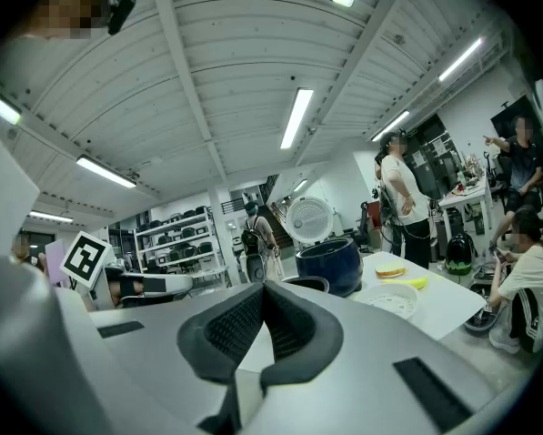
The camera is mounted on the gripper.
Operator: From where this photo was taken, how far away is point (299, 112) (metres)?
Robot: ~1.56 metres
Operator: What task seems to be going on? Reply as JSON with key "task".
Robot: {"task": "using a gripper to handle items on a table"}
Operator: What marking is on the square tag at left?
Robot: A black and white square code
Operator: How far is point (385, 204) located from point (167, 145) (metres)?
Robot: ~3.02 metres
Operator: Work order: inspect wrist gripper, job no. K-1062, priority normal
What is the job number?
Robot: The job number is K-1062.
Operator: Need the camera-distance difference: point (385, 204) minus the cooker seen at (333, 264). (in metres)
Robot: ~0.56 metres
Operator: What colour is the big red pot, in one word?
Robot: Blue
